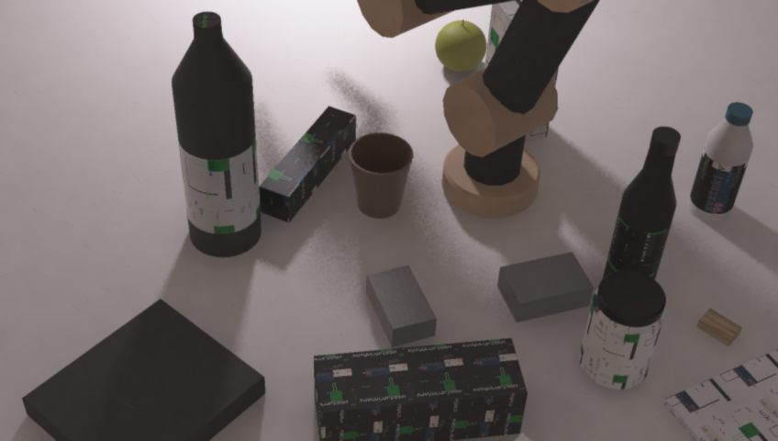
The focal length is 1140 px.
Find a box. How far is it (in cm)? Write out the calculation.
Pixel: (420, 392)
Edge pixels: (316, 404), (525, 385)
Size in the image = √((525 − 316)² + (404 − 385)²) = 210 px
Real size ≈ 21.4 cm
Depth = focal length × real size ÷ size in the image = 1140 × 21.4 ÷ 210 = 116.2 cm
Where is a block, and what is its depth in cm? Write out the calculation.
Pixel: (400, 306)
Edge pixels: (377, 316), (423, 294)
Size in the image = √((423 − 377)² + (316 − 294)²) = 51 px
Real size ≈ 5.9 cm
Depth = focal length × real size ÷ size in the image = 1140 × 5.9 ÷ 51 = 131.9 cm
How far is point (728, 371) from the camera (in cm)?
126.4
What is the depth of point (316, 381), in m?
1.18
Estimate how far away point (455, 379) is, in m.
1.17
